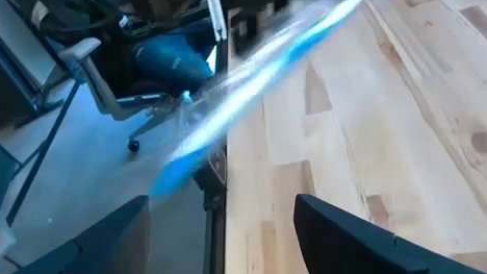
**Question:** Along the approach vector, what's the offset from the TCP to the brush at pixel column 274, row 55? A rough figure will do.
**Answer:** 6 centimetres

**Question:** left/right + up/down from the gripper's centerline to the brush at pixel column 274, row 55
A rough figure will do.
**Answer:** right by 2 centimetres, then up by 4 centimetres

